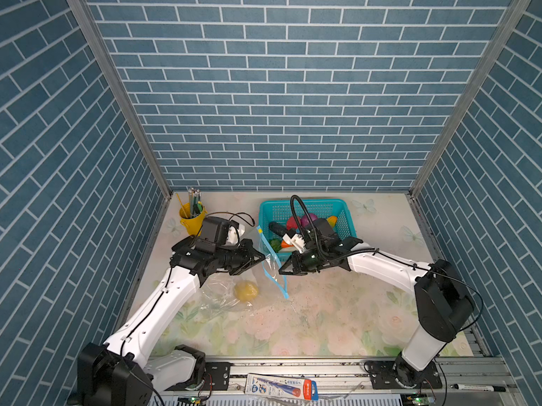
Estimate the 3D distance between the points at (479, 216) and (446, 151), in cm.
31.5
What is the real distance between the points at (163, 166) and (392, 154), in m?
1.006
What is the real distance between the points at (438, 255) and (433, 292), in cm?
72.2
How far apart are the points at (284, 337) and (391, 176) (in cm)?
85.4
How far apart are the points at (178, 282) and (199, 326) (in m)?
0.418
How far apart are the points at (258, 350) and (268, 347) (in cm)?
3.4
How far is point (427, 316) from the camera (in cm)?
48.5
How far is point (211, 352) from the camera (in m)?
0.800
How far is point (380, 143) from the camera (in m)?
1.071
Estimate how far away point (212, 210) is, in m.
1.142
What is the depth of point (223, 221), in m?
0.624
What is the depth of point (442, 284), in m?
0.521
